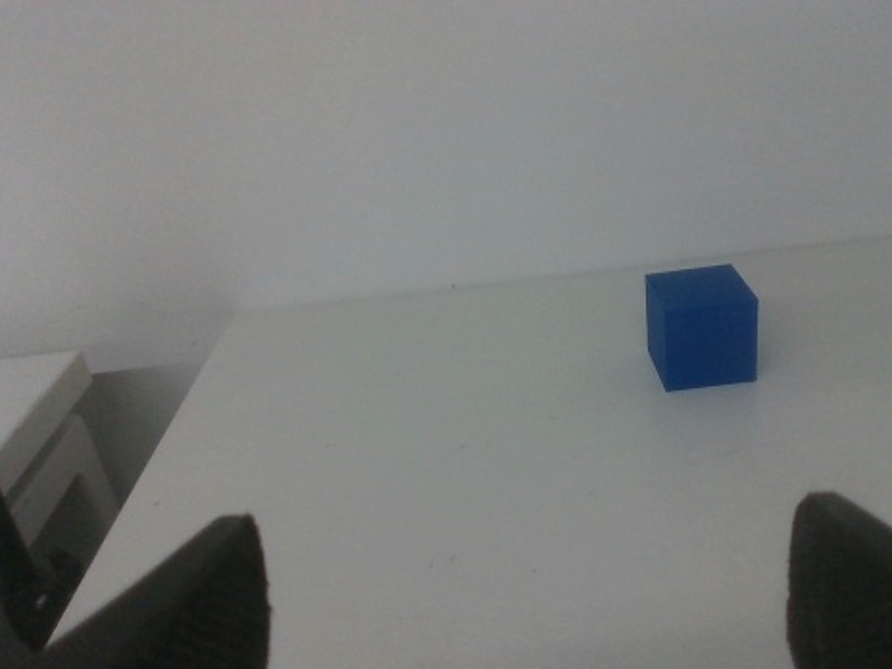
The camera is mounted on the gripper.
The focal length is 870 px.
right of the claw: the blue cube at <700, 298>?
Yes.

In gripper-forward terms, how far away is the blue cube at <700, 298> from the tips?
Approx. 34.7 cm.

